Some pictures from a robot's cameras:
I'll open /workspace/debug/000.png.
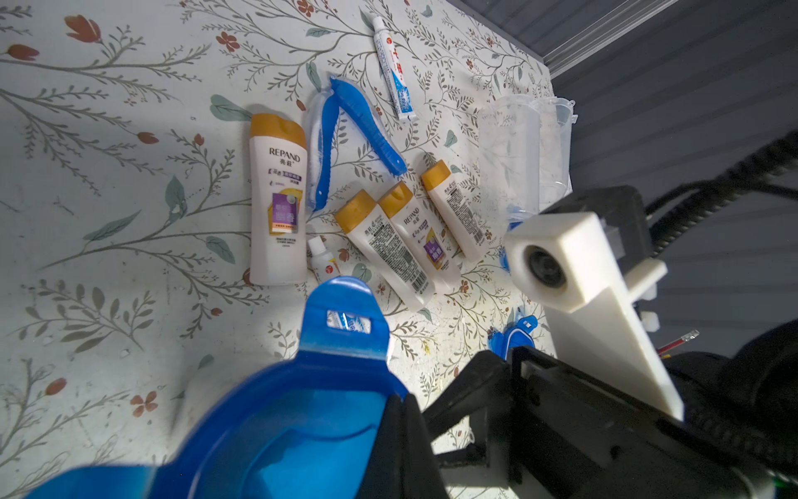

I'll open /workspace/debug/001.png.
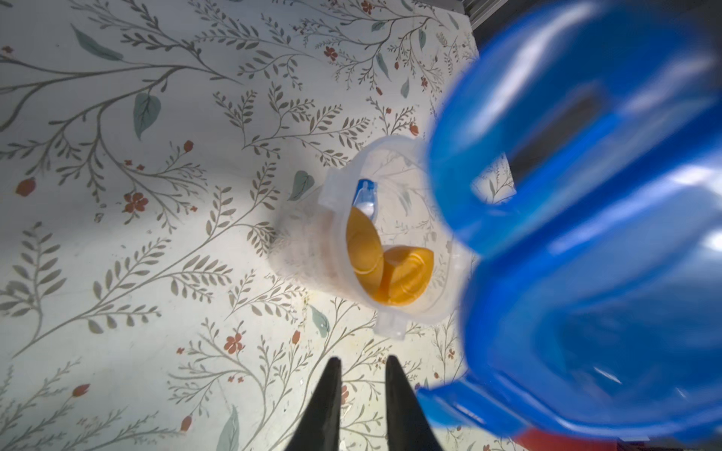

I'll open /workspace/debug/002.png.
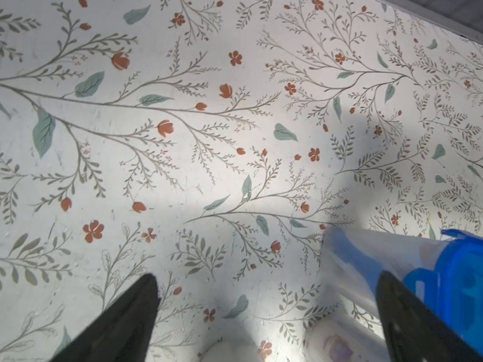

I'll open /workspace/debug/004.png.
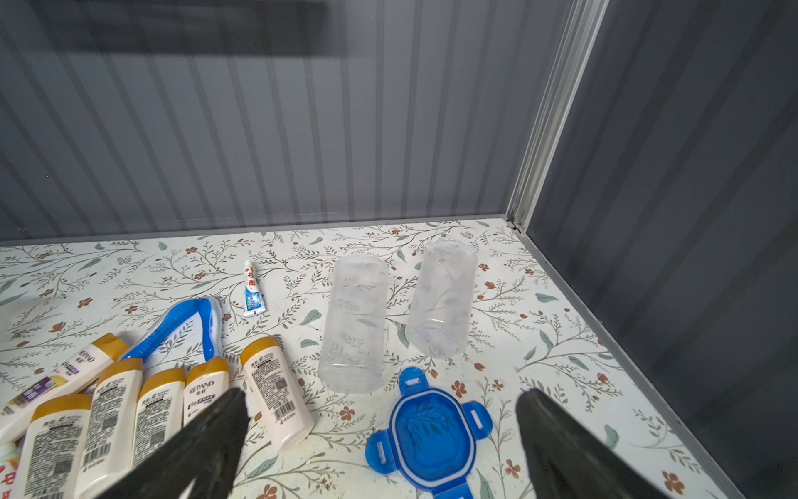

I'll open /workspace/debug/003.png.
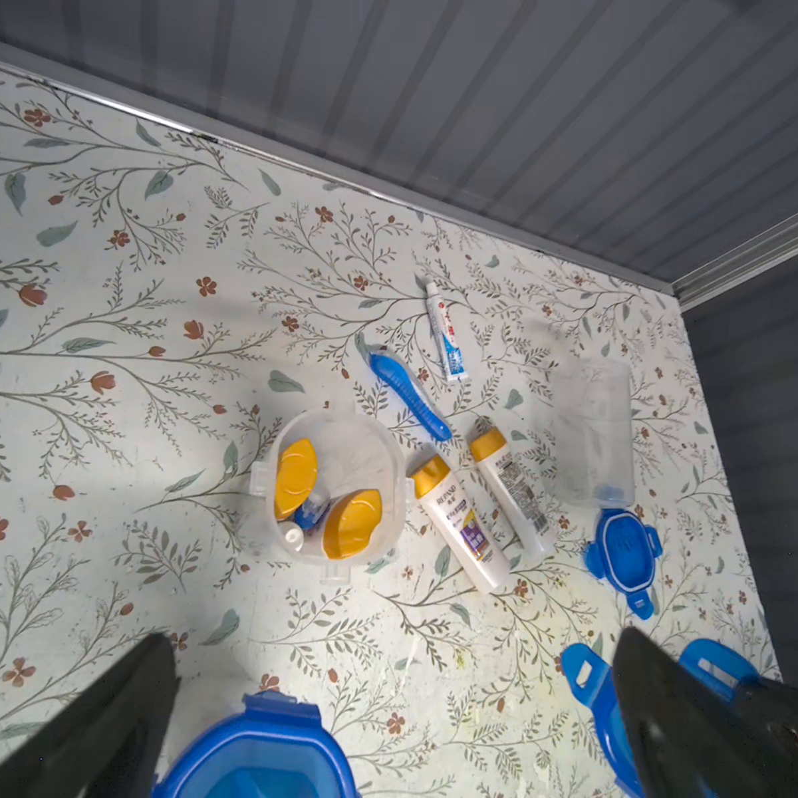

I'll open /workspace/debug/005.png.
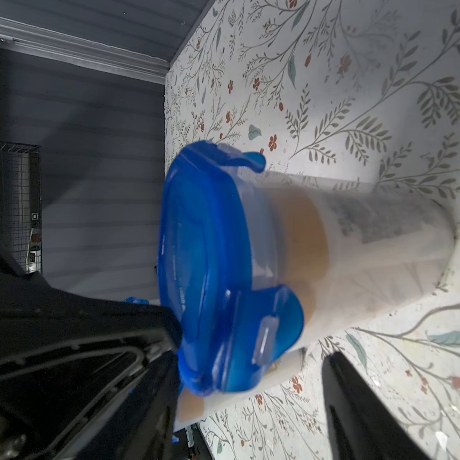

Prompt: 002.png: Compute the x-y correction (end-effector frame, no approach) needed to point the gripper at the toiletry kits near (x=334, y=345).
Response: Needs 6.7 cm to the right and 17.0 cm down to point at the toiletry kits near (x=334, y=345).

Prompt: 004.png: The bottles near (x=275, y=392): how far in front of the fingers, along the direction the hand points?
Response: Something like 13.5 cm.

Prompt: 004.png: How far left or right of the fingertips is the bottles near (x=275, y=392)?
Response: Looks like 11.8 cm to the left.

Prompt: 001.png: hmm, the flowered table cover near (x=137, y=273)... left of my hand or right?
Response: Left.

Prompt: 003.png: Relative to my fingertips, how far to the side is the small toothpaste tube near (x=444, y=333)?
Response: Roughly 5.9 cm to the right for the small toothpaste tube near (x=444, y=333).

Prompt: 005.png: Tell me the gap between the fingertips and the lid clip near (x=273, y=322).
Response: 2.2 cm from the fingertips.

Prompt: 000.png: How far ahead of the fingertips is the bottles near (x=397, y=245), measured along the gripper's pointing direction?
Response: 17.2 cm from the fingertips.

